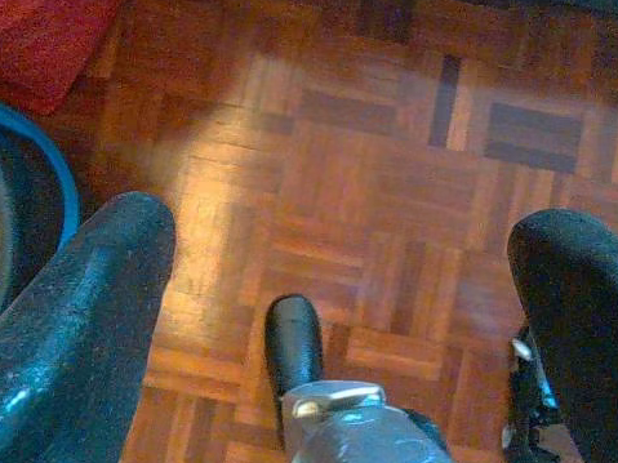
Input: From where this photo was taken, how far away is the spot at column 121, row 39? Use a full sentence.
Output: The spot at column 121, row 39 has a depth from the camera of 26.1 inches.
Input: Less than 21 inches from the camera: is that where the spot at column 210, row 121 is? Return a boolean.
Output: False
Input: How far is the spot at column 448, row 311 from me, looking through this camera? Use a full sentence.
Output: Seen from the camera, the spot at column 448, row 311 lies at a depth of 26.9 inches.
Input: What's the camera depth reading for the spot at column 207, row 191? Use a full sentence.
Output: In camera coordinates, the spot at column 207, row 191 has a depth of 26.4 inches.
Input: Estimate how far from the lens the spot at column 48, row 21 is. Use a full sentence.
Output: The spot at column 48, row 21 has a depth from the camera of 20.8 inches.
